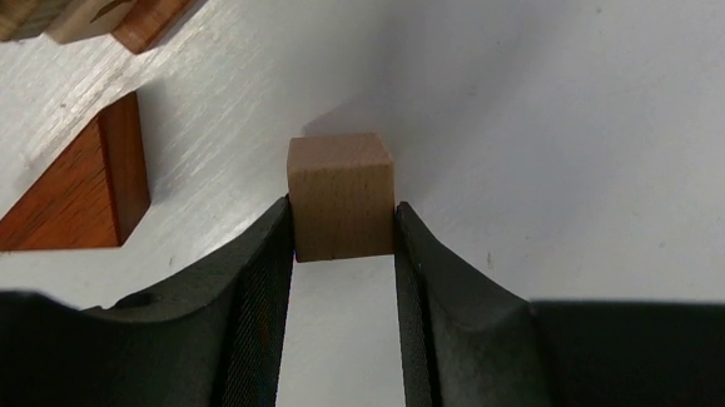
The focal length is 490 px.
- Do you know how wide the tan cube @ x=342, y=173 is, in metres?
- 0.029 m
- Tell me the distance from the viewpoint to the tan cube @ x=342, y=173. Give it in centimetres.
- 13.5 cm
